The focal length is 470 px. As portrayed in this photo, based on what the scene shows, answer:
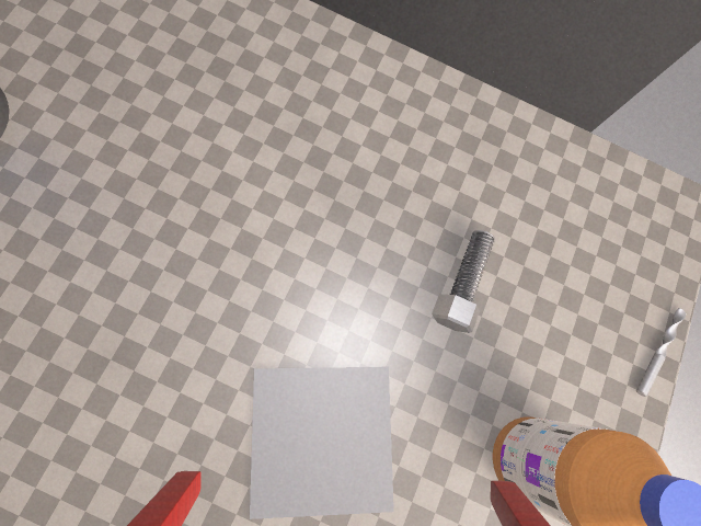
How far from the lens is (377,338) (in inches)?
15.03

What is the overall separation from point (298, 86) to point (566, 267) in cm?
29.2

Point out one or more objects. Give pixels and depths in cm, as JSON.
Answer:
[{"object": "bottle", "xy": [593, 476], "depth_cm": 25.8}, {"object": "tile", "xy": [321, 442], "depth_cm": 35.6}, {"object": "bolt", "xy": [463, 288], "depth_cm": 37.7}]

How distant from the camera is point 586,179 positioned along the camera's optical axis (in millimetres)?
439

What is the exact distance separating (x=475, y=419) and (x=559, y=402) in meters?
0.073

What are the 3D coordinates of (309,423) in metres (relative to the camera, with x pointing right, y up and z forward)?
(-0.031, -0.123, 0.358)

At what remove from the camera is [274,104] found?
0.422 m

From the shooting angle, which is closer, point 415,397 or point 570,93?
point 415,397

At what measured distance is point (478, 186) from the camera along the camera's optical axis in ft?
1.393

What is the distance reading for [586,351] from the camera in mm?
399

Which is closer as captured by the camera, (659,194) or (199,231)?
(199,231)

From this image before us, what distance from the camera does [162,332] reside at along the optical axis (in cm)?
36.4

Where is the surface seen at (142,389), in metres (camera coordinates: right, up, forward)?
(-0.157, -0.096, 0.353)

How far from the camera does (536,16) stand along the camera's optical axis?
28.47 inches

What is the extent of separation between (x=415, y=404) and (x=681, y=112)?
1.587 meters

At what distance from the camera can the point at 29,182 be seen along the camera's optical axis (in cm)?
38.1

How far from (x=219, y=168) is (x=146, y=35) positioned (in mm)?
146

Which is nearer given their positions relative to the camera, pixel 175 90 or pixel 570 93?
pixel 175 90
